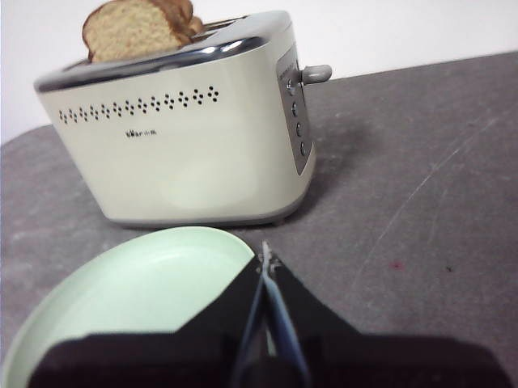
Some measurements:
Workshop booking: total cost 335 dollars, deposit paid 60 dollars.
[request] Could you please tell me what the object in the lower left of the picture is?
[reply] A pale green plate
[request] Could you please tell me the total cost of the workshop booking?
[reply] 335 dollars
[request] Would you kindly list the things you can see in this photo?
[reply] Toaster, bread, green plate, dark countertop, gripper
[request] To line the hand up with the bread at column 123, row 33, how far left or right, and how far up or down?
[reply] left by 0.127 m, then up by 0.087 m
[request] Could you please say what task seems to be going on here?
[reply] The gripper seems to be working on making toast, with bread in the toaster and a plate nearby.
